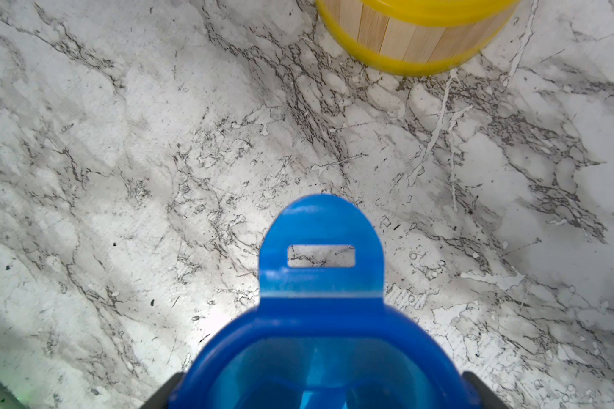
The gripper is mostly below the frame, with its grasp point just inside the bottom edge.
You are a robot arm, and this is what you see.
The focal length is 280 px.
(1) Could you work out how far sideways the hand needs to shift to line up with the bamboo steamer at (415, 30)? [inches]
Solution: 2.2 inches to the right
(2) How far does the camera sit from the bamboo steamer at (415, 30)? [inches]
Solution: approx. 7.1 inches
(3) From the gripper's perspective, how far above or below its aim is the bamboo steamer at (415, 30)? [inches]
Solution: 4.5 inches up
